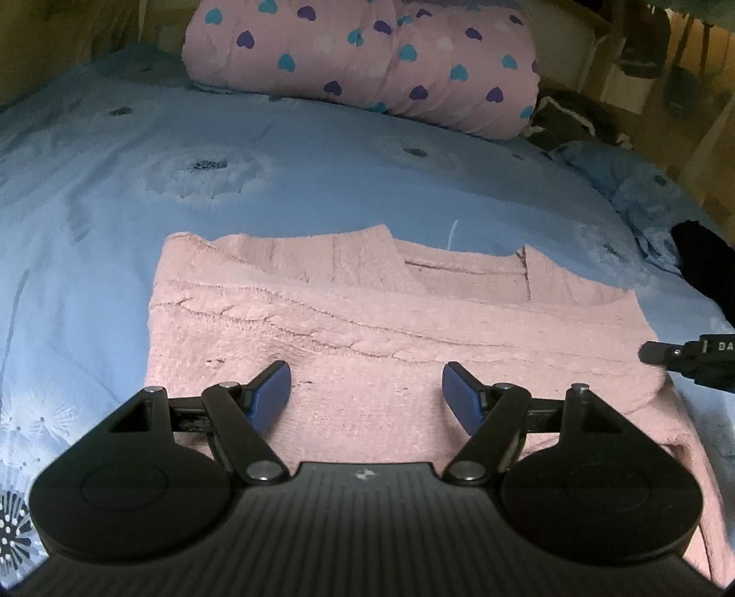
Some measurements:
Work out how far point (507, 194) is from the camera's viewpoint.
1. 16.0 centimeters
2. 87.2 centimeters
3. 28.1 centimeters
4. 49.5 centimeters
4
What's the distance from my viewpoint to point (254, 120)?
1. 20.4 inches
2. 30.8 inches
1
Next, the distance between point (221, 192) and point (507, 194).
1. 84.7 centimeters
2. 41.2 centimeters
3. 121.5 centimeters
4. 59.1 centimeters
2
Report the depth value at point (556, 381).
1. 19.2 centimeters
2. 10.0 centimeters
1
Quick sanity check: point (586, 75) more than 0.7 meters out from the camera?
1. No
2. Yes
2
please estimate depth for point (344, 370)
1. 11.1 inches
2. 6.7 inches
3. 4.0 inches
2
